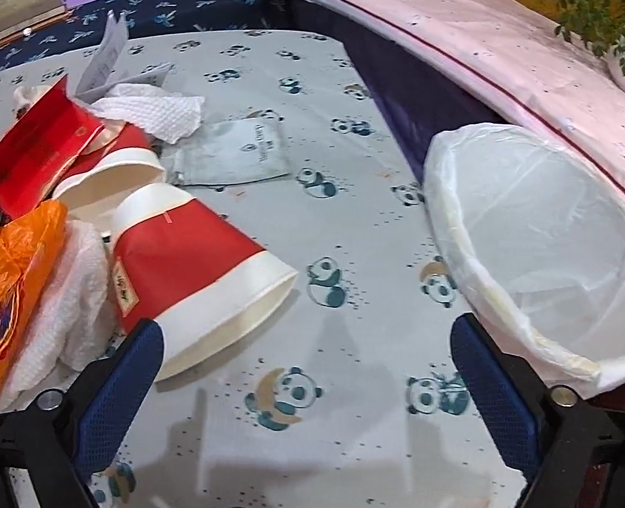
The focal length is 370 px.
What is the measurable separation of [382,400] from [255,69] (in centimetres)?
33.6

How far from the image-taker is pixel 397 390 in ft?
0.571

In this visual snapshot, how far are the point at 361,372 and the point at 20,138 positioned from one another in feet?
0.829

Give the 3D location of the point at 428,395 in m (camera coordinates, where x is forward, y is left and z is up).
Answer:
(0.172, -0.058, -0.072)

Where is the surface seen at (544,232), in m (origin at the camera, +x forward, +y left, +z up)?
(0.364, -0.265, 0.019)

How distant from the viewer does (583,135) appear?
0.293 m

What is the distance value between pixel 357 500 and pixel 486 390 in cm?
9.6

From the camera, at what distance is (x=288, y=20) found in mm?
722

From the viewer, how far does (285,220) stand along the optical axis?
23.3cm

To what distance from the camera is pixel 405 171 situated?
0.278 meters

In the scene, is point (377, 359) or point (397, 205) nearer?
point (377, 359)

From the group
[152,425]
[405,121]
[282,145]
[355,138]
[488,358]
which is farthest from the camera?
[405,121]

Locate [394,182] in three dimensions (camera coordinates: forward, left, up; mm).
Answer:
(263, -60, 52)

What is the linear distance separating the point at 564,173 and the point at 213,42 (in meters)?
0.435

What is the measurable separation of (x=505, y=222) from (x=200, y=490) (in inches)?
15.43

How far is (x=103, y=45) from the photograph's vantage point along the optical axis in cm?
21.8

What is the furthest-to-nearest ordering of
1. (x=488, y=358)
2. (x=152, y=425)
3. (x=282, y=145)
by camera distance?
(x=282, y=145) > (x=152, y=425) > (x=488, y=358)

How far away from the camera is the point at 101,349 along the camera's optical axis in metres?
0.167

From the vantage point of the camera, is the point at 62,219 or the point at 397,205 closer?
the point at 62,219

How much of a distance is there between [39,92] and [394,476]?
40.7cm

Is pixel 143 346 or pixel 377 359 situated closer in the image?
pixel 143 346

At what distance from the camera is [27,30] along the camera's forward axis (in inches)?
19.90

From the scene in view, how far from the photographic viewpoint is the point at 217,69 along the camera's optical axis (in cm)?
34.8
